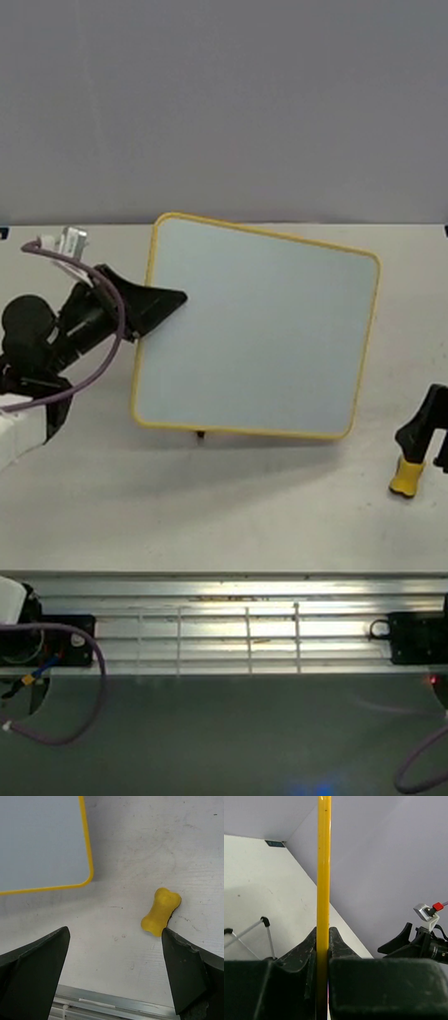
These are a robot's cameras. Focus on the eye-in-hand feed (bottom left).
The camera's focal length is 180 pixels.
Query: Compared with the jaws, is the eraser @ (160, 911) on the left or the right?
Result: Right.
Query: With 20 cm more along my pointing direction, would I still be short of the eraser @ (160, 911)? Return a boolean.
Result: False
